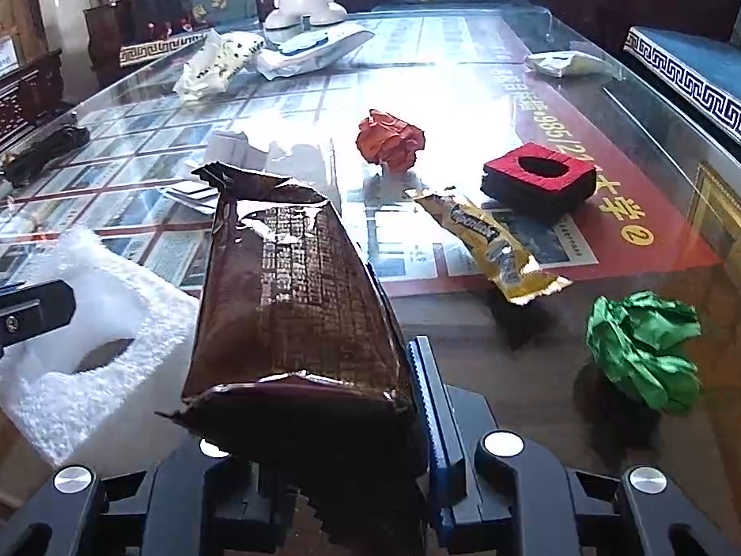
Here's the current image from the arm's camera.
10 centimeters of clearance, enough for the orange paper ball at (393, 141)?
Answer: yes
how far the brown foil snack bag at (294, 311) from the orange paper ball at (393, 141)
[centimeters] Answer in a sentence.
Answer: The distance from the brown foil snack bag at (294, 311) to the orange paper ball at (393, 141) is 31.7 centimeters.
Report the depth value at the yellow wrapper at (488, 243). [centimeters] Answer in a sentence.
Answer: The distance from the camera to the yellow wrapper at (488, 243) is 26.5 centimeters.
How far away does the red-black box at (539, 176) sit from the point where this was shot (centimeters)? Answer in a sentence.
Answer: From the viewpoint of this photo, the red-black box at (539, 176) is 32.0 centimeters away.
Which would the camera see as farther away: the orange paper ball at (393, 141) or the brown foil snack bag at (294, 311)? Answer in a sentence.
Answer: When the orange paper ball at (393, 141) and the brown foil snack bag at (294, 311) are compared by camera distance, the farther is the orange paper ball.
